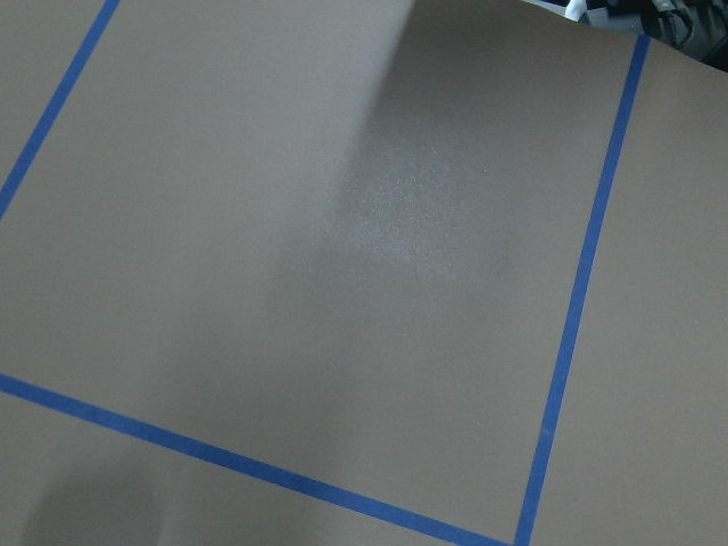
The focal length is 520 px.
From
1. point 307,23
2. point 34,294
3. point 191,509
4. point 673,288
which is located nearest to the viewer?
point 191,509

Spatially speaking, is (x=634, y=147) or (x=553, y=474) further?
(x=634, y=147)

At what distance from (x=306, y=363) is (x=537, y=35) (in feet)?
1.045

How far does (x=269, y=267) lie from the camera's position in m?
0.365

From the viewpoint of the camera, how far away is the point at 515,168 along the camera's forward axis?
0.397 m

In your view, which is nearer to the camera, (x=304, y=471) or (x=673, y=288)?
(x=304, y=471)

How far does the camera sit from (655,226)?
0.395 m

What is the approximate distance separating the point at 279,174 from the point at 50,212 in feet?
0.520

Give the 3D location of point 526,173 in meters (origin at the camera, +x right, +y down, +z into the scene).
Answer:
(0.122, -0.074, 0.397)

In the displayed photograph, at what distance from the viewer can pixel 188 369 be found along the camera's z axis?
0.345m

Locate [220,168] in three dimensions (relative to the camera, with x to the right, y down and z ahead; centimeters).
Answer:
(-10.4, -7.4, 37.8)

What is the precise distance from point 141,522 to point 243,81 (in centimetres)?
31.0

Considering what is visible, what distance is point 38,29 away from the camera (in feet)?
1.282

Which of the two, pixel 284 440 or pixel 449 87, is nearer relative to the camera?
pixel 284 440

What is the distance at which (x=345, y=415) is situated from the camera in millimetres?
347

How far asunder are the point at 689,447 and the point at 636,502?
55 millimetres

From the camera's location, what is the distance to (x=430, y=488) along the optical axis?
1.117 ft

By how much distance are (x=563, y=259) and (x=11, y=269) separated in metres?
0.383

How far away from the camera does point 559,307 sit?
37.5 centimetres

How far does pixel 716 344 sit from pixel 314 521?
0.308 m

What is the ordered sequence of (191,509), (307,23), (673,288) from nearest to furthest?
(191,509) < (673,288) < (307,23)

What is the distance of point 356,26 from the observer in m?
0.414

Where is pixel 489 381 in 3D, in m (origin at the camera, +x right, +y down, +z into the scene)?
(0.086, 0.076, 0.359)
